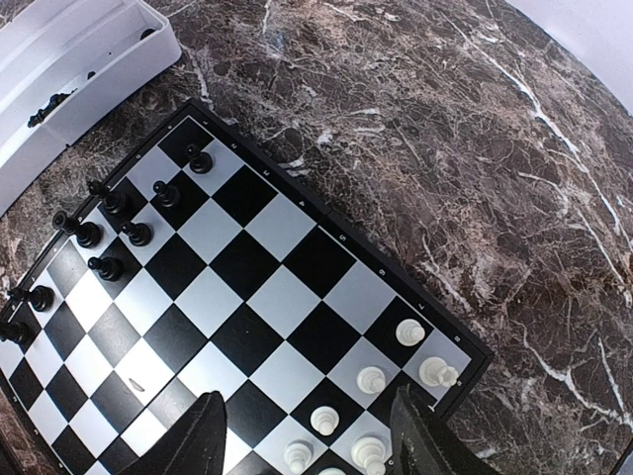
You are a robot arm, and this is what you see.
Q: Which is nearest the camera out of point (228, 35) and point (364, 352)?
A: point (364, 352)
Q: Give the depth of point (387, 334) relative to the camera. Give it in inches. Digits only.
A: 7.5
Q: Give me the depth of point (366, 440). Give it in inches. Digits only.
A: 6.6
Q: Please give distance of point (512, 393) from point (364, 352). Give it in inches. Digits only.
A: 4.7
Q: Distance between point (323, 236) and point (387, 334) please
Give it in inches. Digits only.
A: 2.8
